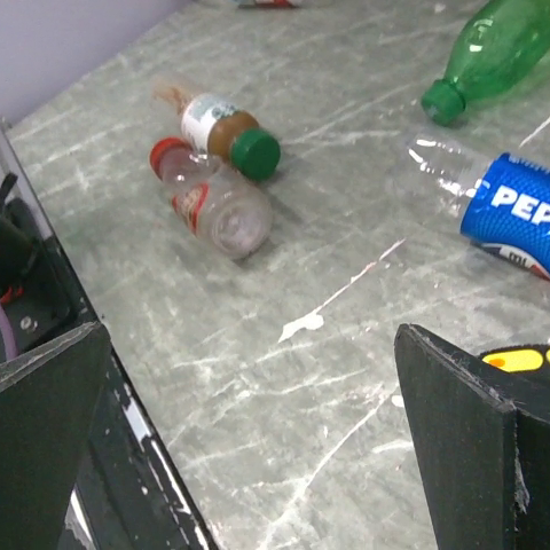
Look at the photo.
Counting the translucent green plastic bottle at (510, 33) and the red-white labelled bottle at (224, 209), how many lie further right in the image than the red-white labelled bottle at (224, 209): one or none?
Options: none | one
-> one
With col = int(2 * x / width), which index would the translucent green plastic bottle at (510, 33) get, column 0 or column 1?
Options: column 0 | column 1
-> column 1
